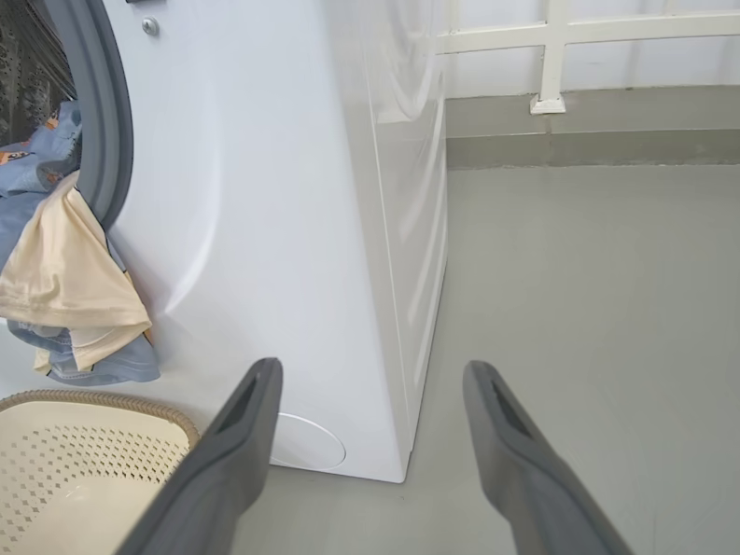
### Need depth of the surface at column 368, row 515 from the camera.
44.1 centimeters

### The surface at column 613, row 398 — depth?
50.0 centimeters

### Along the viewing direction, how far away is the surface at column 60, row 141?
37.7 centimeters

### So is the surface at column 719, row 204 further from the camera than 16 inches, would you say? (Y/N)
Y

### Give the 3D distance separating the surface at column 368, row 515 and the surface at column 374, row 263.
29.0 centimeters

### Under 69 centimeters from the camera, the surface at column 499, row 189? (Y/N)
N

